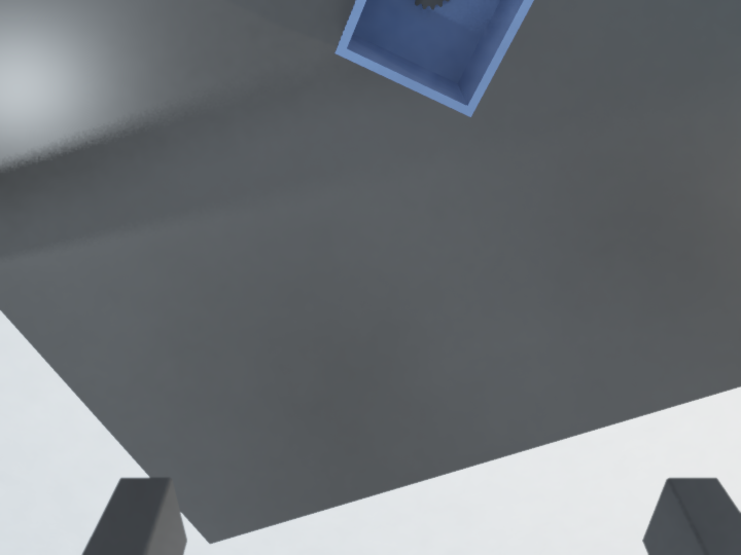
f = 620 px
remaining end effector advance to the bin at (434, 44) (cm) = 35.9
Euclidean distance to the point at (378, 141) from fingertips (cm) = 36.4
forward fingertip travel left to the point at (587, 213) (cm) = 35.4
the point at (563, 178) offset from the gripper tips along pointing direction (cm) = 35.6
